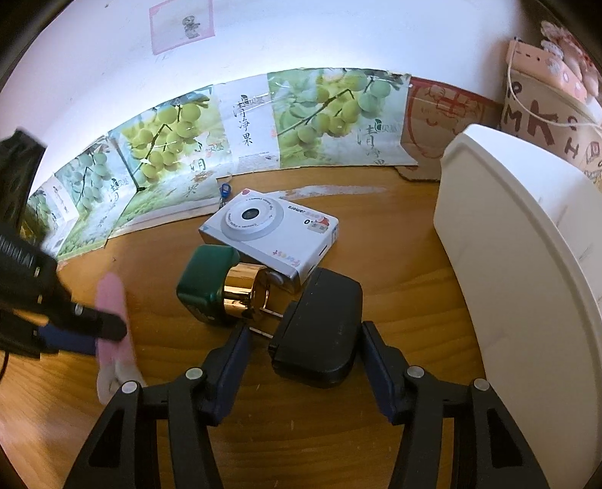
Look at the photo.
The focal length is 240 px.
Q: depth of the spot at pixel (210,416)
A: 2.3 inches
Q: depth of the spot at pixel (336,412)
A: 3.8 inches
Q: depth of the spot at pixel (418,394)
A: 2.3 inches
